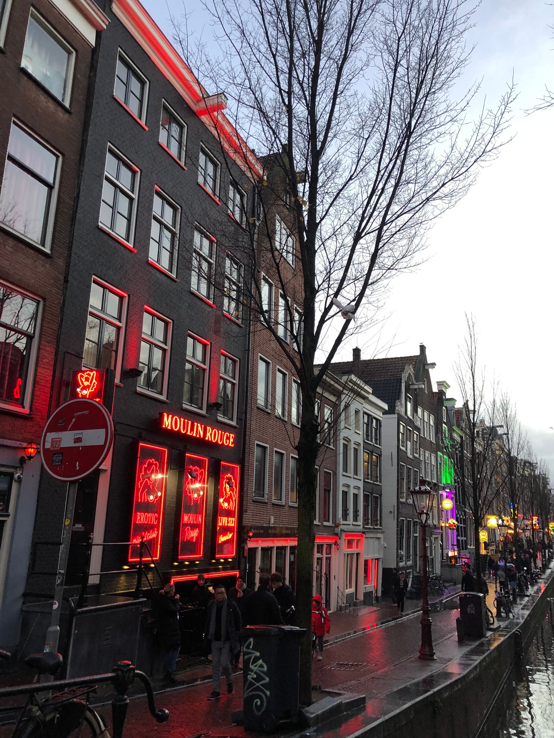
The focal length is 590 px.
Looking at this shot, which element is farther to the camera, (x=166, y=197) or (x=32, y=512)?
(x=166, y=197)

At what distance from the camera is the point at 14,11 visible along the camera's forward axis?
37.5 feet

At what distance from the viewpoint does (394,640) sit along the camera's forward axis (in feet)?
60.3

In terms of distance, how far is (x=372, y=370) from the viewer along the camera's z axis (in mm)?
44719

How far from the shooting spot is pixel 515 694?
50.5 feet

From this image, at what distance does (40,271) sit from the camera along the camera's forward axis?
11523mm

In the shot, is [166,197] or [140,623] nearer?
[140,623]

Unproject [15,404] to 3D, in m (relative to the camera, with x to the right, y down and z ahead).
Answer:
(-4.75, 0.64, 10.72)

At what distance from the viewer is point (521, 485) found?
49.8 metres

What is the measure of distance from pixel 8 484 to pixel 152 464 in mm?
4291

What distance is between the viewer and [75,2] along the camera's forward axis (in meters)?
12.9

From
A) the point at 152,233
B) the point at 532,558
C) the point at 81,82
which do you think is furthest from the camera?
the point at 532,558

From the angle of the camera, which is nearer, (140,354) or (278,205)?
(278,205)

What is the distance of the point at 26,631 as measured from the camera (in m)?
10.2

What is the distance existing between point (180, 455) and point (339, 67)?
1027 centimetres

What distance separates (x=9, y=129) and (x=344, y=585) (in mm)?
25471

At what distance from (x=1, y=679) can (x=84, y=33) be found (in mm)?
13122

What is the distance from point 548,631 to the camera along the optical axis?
93.5 feet

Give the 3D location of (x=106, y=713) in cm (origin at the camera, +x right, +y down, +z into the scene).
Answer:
(-235, 475, 814)

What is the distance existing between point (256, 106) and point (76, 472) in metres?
7.16

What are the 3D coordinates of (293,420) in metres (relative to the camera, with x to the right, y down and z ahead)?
(0.68, 2.19, 25.08)

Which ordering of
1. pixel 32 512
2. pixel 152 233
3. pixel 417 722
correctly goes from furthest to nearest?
1. pixel 152 233
2. pixel 32 512
3. pixel 417 722

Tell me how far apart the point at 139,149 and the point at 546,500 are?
254ft
